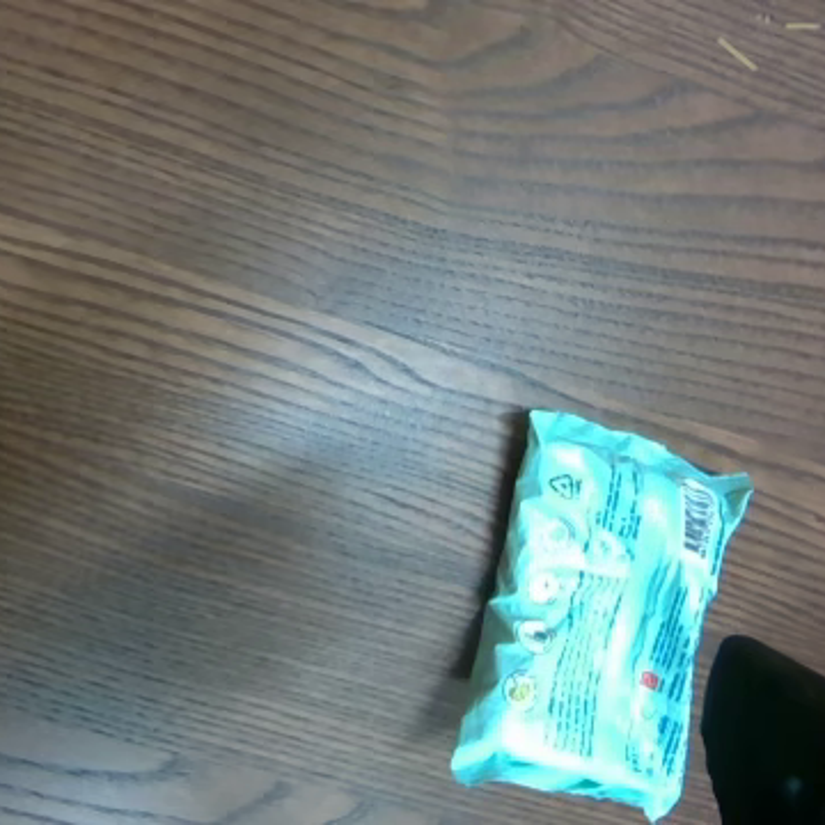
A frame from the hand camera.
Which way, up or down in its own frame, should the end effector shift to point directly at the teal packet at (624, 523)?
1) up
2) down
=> 2
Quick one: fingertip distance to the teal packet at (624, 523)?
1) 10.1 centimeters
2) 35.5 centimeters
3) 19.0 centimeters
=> 3
